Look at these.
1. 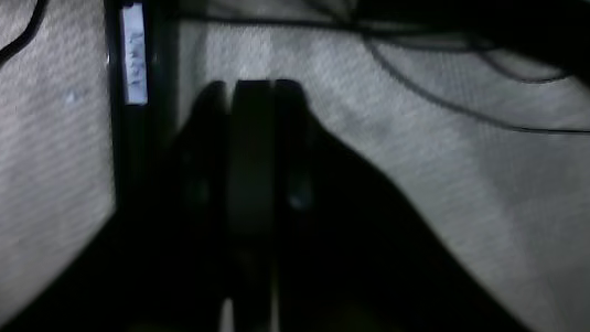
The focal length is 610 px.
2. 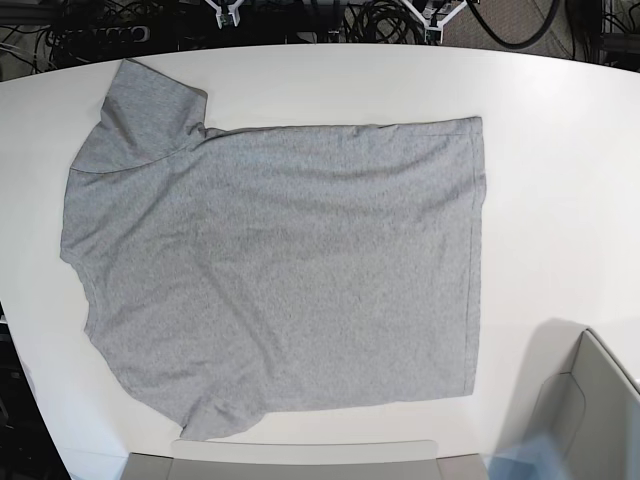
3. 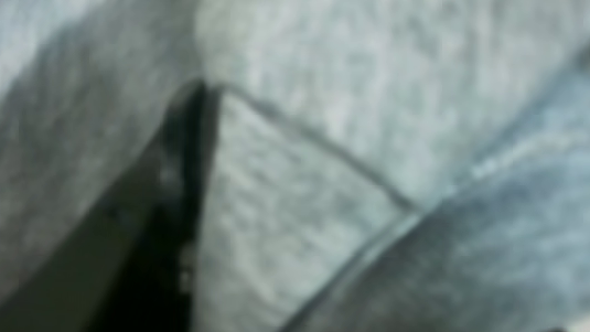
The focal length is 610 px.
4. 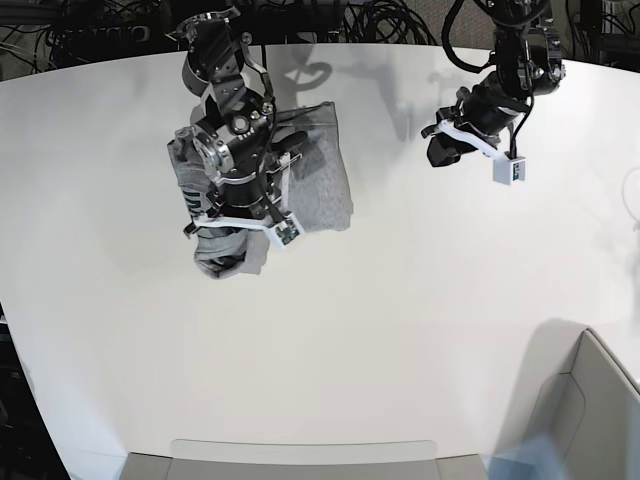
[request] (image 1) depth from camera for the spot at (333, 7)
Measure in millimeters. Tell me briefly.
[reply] Around 603 mm.
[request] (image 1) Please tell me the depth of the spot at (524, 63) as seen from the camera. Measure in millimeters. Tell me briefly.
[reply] Close to 619 mm.
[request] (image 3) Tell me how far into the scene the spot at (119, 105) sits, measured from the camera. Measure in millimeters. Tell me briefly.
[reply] The depth is 151 mm.
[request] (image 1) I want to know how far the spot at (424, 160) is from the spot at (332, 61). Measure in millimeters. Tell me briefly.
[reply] My estimate is 155 mm.
